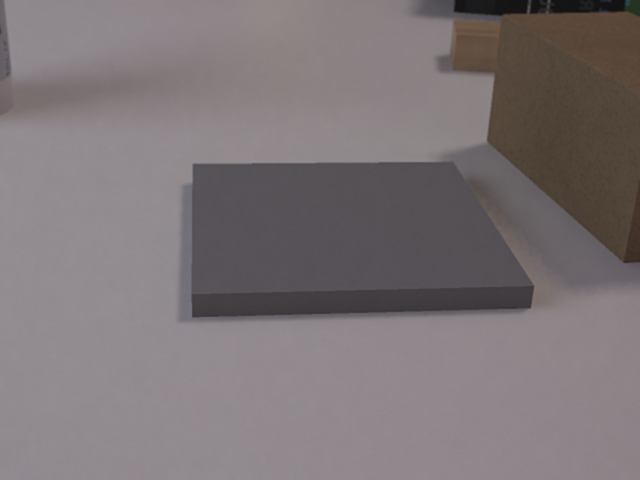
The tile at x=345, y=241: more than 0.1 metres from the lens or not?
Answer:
yes
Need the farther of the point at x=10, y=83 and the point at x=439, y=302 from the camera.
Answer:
the point at x=10, y=83
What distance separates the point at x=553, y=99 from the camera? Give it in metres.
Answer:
0.356 metres
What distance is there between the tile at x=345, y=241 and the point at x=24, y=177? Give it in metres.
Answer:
0.135 metres
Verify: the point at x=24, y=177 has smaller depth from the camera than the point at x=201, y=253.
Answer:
no
